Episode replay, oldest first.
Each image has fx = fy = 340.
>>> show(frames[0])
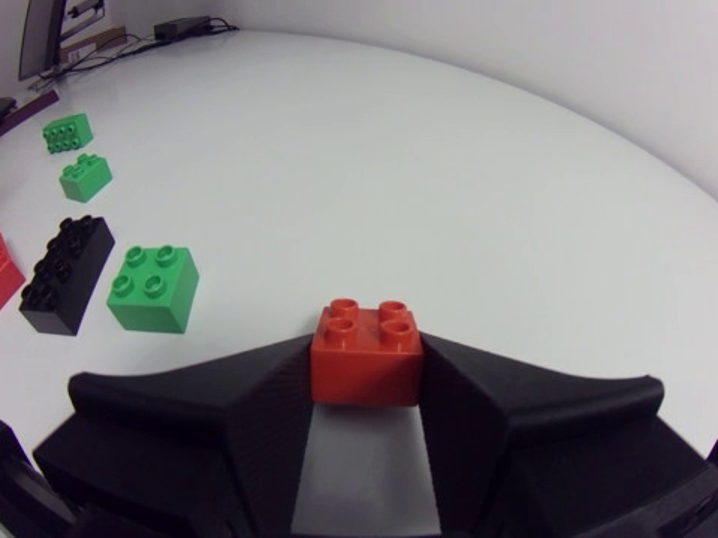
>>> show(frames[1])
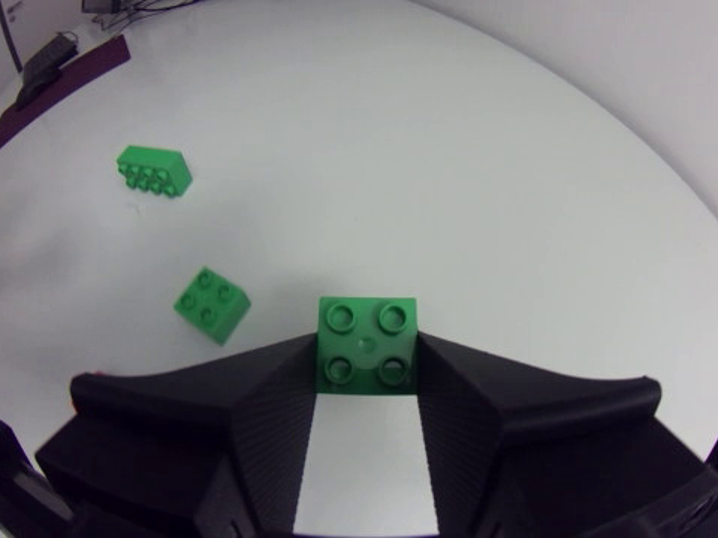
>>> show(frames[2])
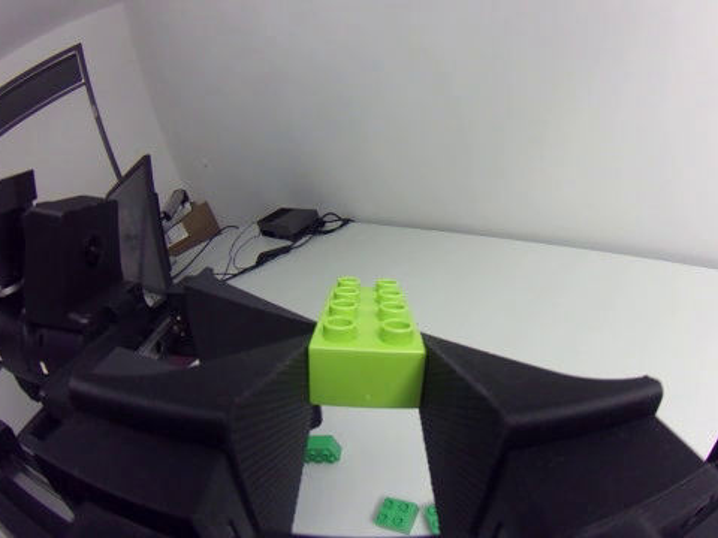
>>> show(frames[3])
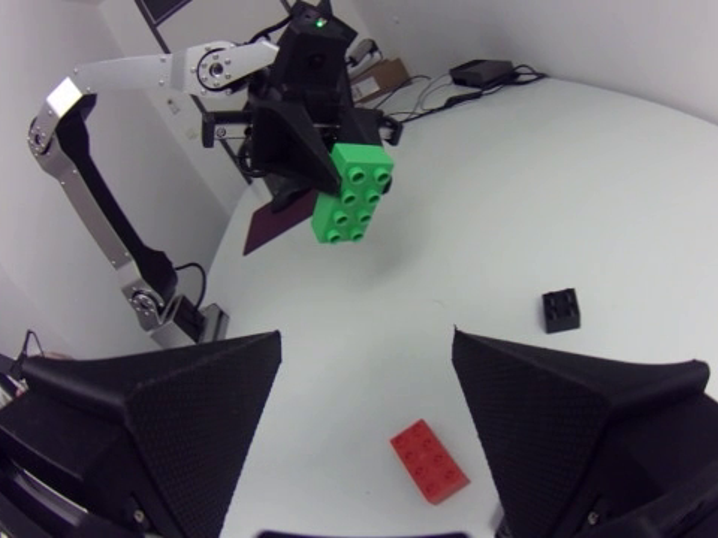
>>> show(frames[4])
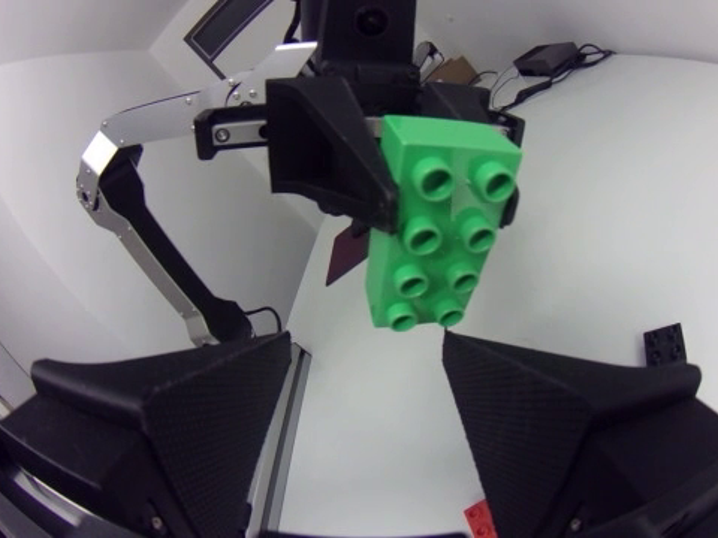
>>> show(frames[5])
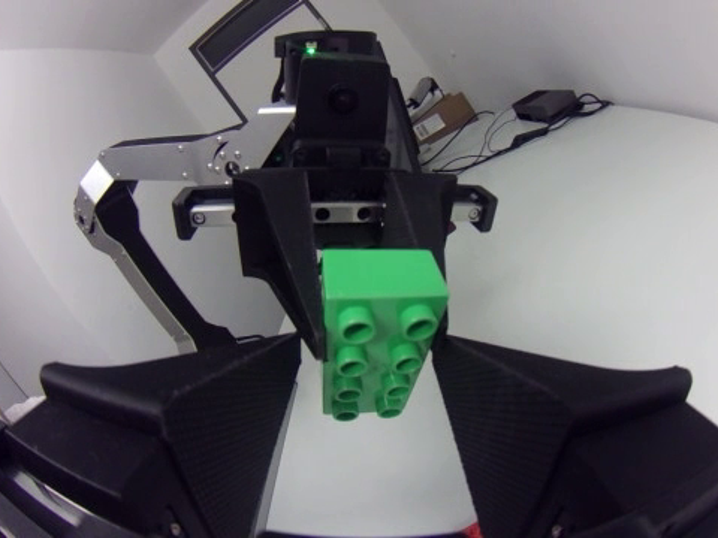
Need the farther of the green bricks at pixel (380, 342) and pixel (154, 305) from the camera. It's pixel (154, 305).
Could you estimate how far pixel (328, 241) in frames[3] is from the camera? That's 0.218 metres.
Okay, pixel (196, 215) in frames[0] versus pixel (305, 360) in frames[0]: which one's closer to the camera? Pixel (305, 360) in frames[0] is the nearer one.
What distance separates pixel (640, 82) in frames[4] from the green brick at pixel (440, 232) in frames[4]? My estimate is 0.645 metres.
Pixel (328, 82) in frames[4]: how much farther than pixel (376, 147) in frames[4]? 0.028 metres.
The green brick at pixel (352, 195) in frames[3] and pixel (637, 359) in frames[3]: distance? roughly 0.246 metres
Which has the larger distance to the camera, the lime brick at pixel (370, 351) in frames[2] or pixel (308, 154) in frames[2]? Probably pixel (308, 154) in frames[2].
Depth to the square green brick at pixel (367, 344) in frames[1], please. 0.107 metres.
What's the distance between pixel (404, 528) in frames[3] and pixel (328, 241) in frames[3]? Somewhere around 0.216 metres.
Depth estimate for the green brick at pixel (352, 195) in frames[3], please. I'd say 0.189 metres.
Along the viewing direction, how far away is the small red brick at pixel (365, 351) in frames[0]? It's about 0.092 metres away.
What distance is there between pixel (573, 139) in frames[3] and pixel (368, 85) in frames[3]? 1.907 metres
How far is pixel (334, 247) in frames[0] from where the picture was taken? Depth: 0.164 metres.
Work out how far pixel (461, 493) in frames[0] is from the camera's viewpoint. 0.057 metres or so.
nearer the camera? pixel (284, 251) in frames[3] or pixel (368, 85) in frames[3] Pixel (284, 251) in frames[3] is in front.
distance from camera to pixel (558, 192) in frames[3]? The camera is 0.377 metres from pixel (558, 192) in frames[3].
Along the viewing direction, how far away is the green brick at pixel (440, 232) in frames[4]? Around 0.082 metres.
